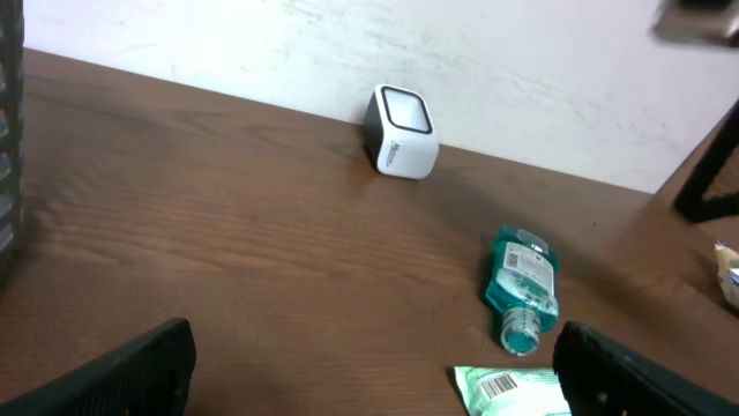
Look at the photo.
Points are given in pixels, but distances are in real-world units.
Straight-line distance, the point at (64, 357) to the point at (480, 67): 24.2 in.
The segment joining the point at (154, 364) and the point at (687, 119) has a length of 40.6 in.
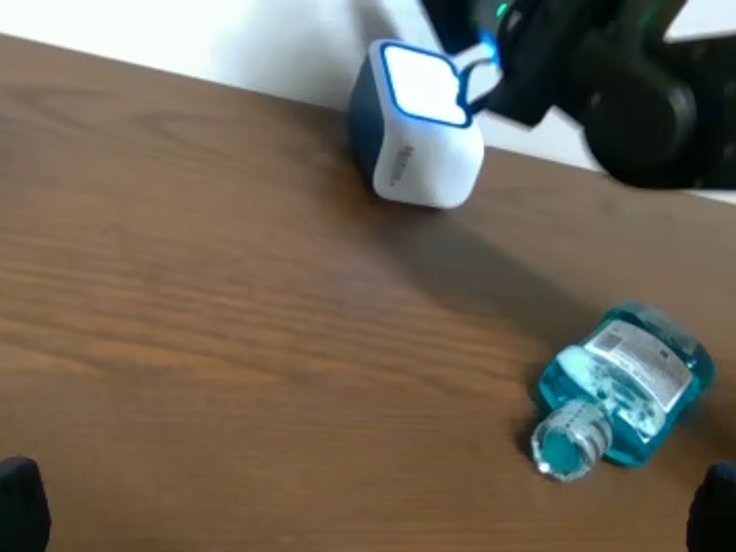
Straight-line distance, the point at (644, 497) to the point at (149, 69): 18.4 in.
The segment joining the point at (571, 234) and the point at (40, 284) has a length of 17.0 in.
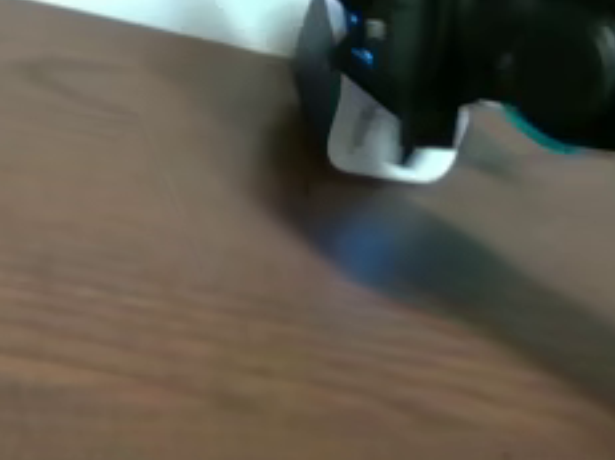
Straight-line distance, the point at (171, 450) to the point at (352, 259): 6.7 in.
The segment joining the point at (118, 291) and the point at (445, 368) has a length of 6.0 in.
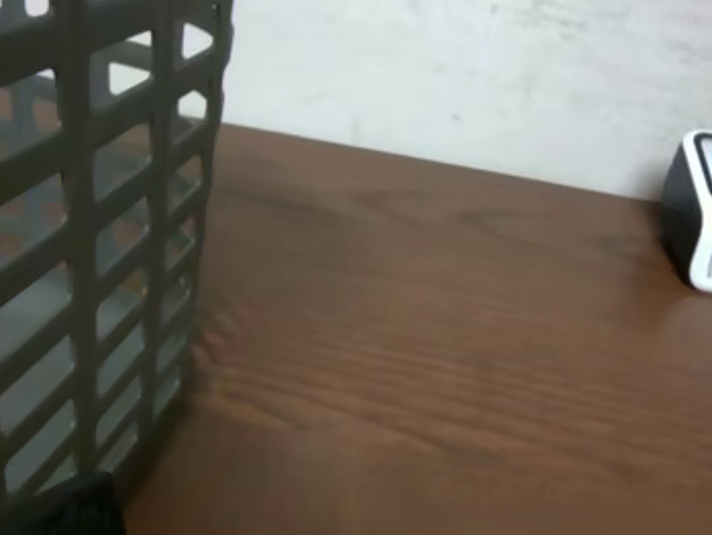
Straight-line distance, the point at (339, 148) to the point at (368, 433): 12.8 in.
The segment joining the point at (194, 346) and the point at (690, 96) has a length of 17.5 in.
